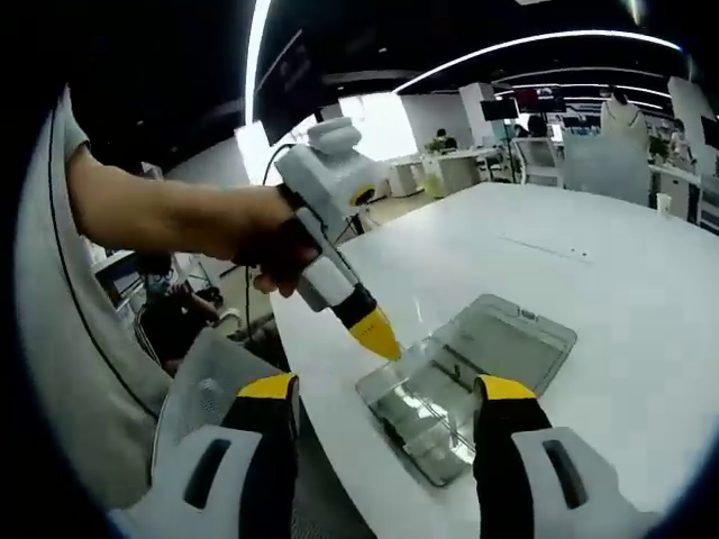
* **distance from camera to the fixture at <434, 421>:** 22.8cm
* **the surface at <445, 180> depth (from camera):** 370.2cm
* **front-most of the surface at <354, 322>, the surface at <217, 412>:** the surface at <354, 322>
